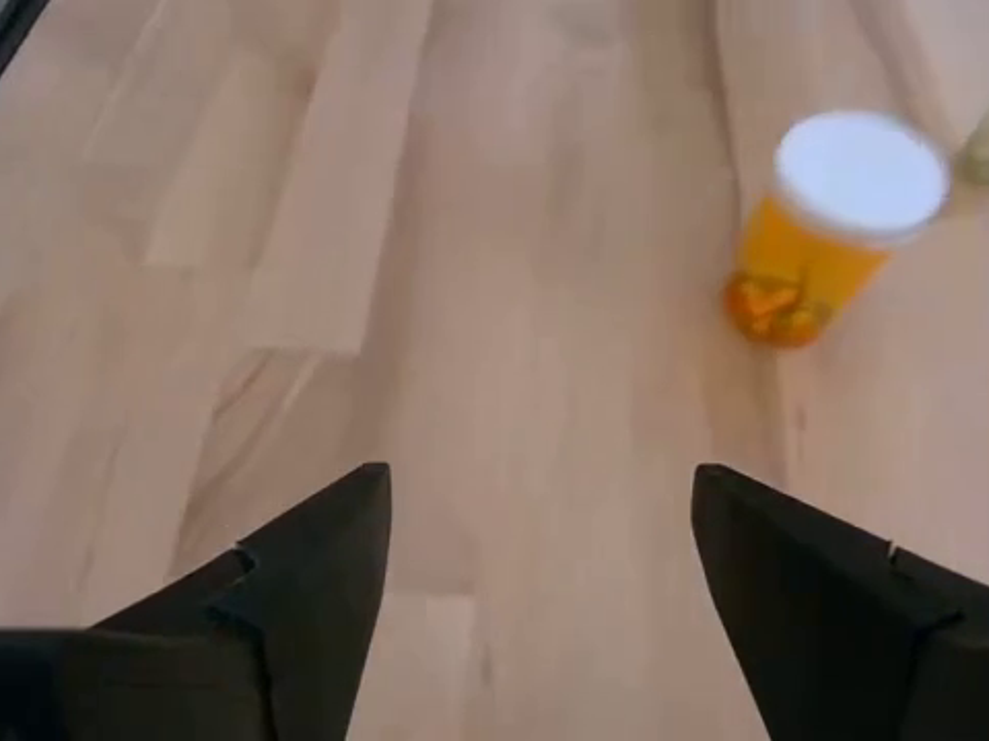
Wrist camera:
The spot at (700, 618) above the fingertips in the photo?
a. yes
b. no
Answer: b
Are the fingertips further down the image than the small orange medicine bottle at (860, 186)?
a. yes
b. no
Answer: a
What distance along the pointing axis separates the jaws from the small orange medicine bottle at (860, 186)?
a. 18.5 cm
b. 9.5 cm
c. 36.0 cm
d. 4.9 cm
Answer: b
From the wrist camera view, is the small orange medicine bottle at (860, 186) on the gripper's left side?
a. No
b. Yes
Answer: a
